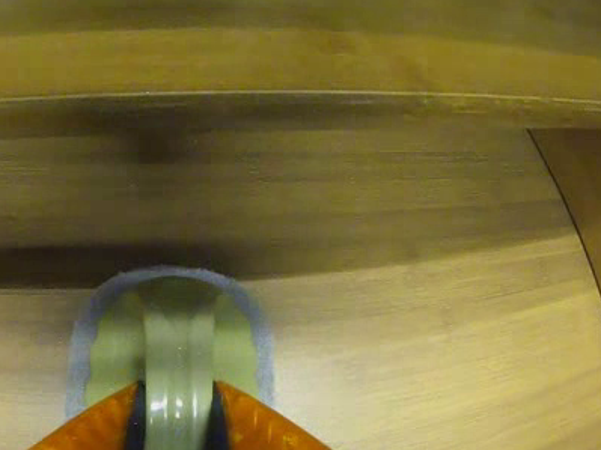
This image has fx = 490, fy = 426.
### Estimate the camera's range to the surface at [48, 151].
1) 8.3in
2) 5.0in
1

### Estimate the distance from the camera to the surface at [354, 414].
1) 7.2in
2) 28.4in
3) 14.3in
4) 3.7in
1

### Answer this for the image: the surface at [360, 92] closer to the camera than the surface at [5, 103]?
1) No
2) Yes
1

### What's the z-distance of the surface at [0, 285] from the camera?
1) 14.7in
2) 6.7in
2

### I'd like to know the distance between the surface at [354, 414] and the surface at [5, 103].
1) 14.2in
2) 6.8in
2

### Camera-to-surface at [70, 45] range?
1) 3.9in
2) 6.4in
1

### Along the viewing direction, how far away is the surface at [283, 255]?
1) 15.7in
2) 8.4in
2

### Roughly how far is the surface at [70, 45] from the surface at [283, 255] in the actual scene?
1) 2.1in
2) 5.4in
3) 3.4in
2

